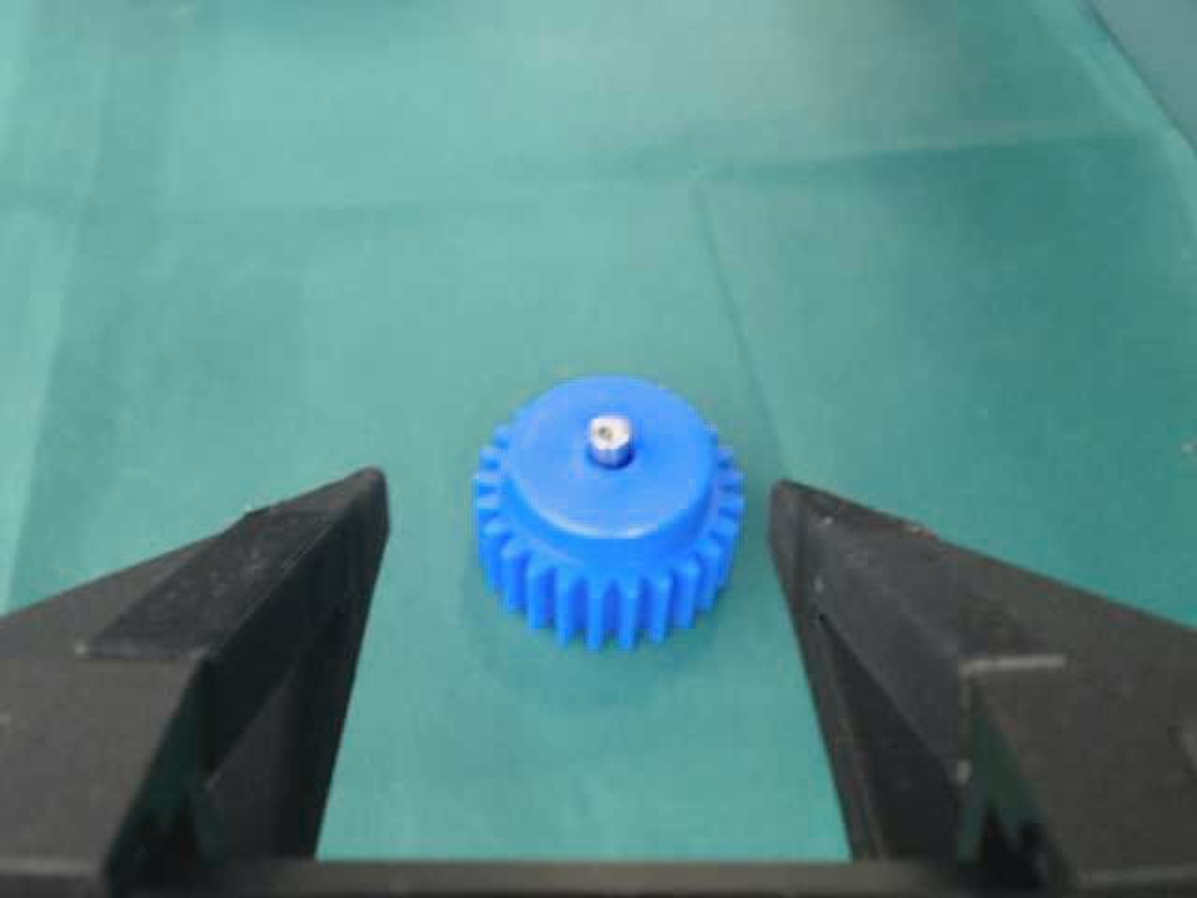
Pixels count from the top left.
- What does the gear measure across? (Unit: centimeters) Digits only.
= 7.7
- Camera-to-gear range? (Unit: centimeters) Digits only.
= 33.8
